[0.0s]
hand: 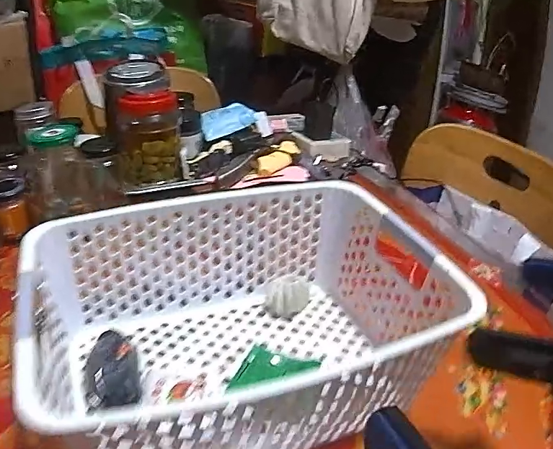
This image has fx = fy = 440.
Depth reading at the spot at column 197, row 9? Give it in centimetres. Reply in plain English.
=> Its depth is about 110.0 cm.
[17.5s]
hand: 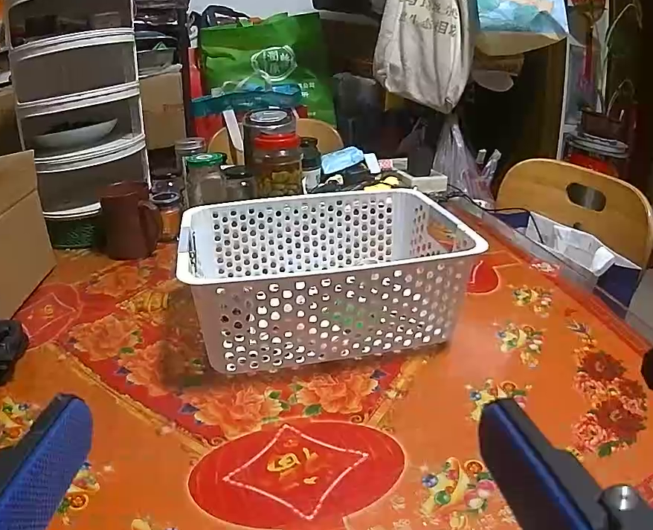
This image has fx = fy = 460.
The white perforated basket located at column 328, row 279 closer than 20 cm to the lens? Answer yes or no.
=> No
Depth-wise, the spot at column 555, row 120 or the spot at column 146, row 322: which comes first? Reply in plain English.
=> The spot at column 146, row 322, it seems.
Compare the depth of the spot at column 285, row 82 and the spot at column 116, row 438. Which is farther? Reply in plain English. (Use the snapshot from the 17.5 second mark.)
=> The spot at column 285, row 82 sits farther back.
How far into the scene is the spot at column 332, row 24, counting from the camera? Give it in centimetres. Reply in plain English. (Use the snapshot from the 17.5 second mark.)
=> The camera is 149.4 cm from the spot at column 332, row 24.
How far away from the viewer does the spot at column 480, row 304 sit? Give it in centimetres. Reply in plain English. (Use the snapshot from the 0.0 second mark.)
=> The depth is 28.8 cm.
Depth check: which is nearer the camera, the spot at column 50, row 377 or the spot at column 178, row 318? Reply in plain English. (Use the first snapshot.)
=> The spot at column 50, row 377 sits closer.
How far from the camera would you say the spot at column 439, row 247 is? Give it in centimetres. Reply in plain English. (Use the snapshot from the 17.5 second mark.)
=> I'd say 53.9 cm.
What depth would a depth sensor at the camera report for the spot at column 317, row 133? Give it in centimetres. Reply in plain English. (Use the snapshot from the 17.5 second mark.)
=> Roughly 127.7 cm.
